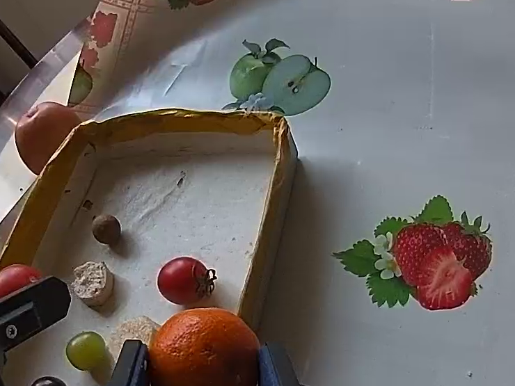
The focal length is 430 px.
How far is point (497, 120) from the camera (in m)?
0.24
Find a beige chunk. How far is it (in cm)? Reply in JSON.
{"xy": [94, 279], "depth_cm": 29.4}
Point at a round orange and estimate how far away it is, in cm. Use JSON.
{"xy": [202, 352], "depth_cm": 11.4}
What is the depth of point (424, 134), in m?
0.26
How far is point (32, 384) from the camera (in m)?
0.26
